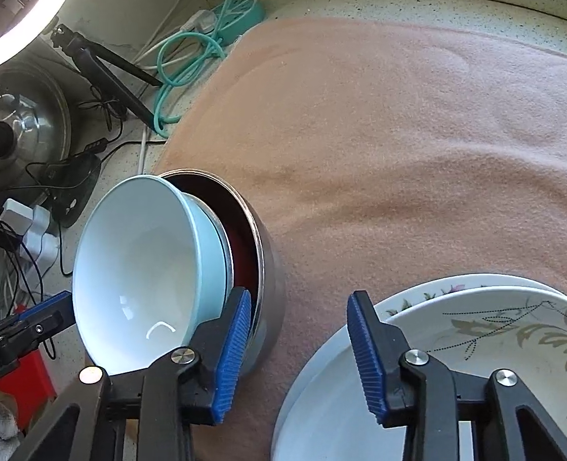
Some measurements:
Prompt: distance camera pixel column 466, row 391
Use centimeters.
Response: about 6.5 cm

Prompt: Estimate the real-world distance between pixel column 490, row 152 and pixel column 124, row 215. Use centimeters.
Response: about 23.3 cm

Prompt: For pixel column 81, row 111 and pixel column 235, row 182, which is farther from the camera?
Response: pixel column 81, row 111

